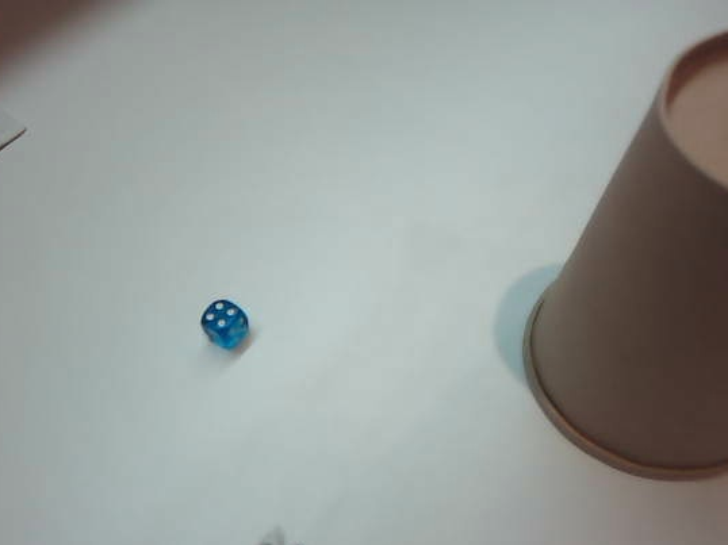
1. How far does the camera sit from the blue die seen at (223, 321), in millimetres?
Its depth is about 200mm.
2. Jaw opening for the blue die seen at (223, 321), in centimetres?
1.6cm wide.
